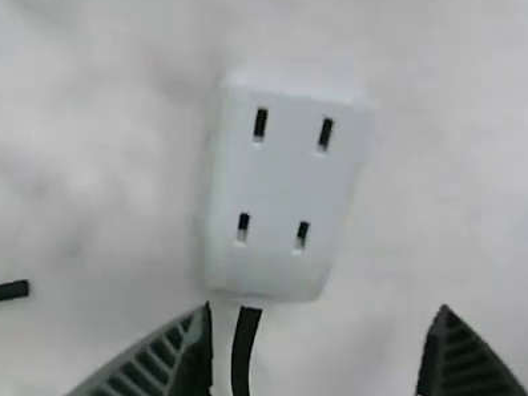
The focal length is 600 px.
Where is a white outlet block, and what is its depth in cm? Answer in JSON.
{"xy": [287, 149], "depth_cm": 12.6}
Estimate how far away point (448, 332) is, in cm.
11.4
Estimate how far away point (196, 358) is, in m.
0.112
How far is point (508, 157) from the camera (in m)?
0.135
